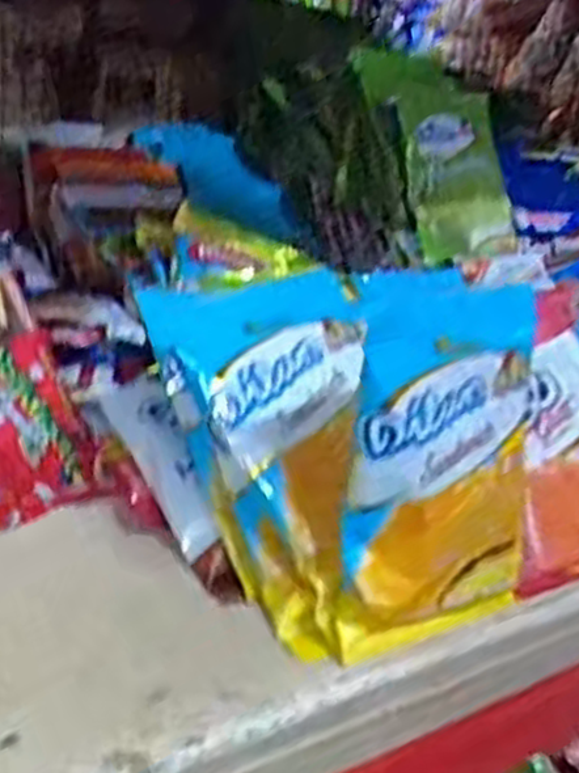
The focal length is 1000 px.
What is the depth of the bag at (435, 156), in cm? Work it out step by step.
Edge pixels: (408, 54), (482, 256)
Real size ≈ 11.6 cm
Size in the image = sqrt((482 - 408)^2 + (256 - 54)^2) = 215 px
Distance from the camera = focal length * real size / size in the image = 1000 * 11.6 / 215 = 54.0 cm
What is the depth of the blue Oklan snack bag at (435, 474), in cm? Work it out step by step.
Edge pixels: (445, 291), (422, 640)
Real size ≈ 10.1 cm
Size in the image = sqrt((445 - 422)^2 + (640 - 291)^2) = 350 px
Distance from the camera = focal length * real size / size in the image = 1000 * 10.1 / 350 = 28.9 cm
